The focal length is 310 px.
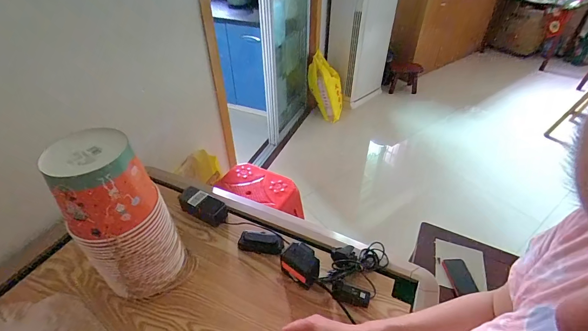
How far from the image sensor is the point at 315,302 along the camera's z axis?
655mm

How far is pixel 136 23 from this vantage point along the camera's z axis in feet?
4.177

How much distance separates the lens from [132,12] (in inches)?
49.51

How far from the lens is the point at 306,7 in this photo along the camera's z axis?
6.800 feet

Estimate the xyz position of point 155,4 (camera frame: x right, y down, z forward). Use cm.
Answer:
(-54.3, -63.0, 121.1)

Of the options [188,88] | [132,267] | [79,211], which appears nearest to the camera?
[79,211]

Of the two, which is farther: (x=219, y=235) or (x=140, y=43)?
(x=140, y=43)

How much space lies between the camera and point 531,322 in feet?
0.877

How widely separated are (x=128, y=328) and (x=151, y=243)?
0.183m

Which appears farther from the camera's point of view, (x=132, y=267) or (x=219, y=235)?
(x=219, y=235)

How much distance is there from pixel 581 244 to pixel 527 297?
6.9cm

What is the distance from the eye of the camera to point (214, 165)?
1.353 metres

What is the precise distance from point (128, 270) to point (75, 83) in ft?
3.900

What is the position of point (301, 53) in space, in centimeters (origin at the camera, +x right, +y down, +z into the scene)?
(5.8, -81.9, 226.9)

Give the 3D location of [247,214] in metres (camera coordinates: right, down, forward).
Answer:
(-0.127, 0.132, 0.837)

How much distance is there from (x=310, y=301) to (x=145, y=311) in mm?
343

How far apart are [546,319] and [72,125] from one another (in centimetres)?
174.0

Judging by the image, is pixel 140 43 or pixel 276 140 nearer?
pixel 140 43

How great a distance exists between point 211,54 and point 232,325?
113.8cm

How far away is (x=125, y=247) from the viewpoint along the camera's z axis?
0.552 m

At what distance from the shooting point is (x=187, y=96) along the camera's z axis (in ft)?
5.031

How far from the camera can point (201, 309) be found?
64.3 centimetres

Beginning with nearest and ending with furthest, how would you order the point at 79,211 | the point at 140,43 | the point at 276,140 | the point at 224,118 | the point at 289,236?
1. the point at 79,211
2. the point at 289,236
3. the point at 140,43
4. the point at 224,118
5. the point at 276,140
